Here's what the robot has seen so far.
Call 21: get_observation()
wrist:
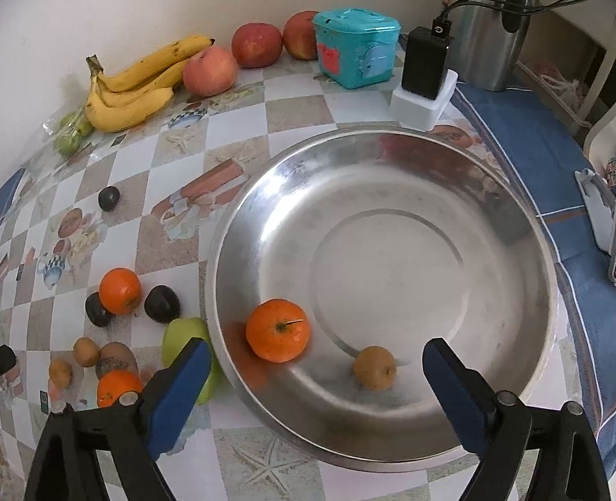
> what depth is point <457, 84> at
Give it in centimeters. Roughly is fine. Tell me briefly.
Approximately 28 cm.
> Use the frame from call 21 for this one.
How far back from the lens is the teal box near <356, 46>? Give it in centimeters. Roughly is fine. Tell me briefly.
I'd estimate 23 cm.
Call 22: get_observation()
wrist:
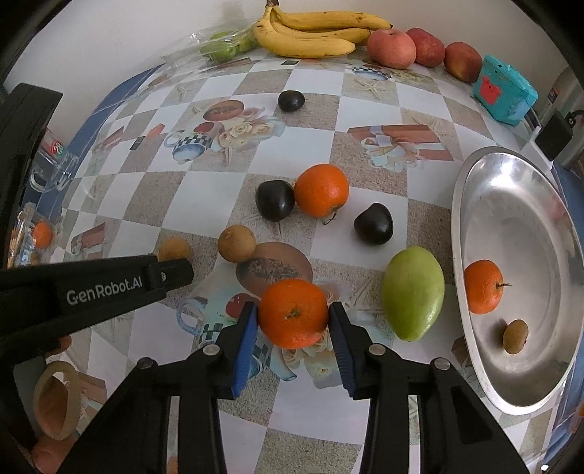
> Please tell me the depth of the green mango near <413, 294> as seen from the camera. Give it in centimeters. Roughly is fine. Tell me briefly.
I'd say 10 cm.
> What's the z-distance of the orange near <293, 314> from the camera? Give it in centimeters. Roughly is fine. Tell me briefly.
It's 11 cm away.
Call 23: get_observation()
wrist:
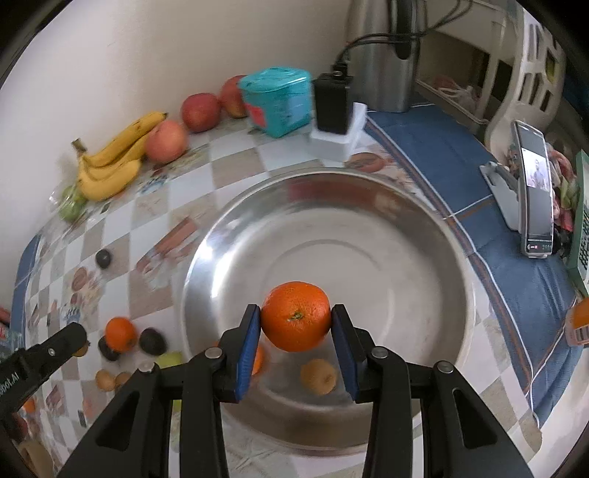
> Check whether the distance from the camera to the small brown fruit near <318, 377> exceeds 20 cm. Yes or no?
no
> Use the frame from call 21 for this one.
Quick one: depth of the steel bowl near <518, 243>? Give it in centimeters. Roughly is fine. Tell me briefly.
Somewhere near 16 cm.
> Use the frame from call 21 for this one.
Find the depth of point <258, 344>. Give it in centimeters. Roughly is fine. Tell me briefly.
I'd say 15 cm.
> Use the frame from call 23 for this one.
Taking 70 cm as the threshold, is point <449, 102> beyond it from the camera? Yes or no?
no
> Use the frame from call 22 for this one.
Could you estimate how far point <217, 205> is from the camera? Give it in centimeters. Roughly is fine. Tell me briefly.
Depth: 17 cm.
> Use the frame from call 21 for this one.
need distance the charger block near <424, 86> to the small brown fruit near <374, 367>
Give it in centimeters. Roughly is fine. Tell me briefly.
It's about 24 cm.
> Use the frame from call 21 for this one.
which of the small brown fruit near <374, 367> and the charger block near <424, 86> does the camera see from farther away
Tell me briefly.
The charger block, I'd say.
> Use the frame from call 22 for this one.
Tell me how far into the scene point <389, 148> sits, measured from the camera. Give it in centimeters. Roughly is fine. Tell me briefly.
Close to 17 cm.
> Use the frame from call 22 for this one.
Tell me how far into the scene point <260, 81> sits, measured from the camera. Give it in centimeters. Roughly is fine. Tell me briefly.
Around 22 cm.
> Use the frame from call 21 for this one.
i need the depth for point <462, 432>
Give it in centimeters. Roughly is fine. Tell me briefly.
About 6 cm.
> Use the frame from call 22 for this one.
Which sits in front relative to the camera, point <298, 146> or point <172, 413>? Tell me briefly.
Point <172, 413>, by the look of it.
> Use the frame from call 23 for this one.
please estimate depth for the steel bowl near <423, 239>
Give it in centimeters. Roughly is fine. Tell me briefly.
17 cm, roughly.
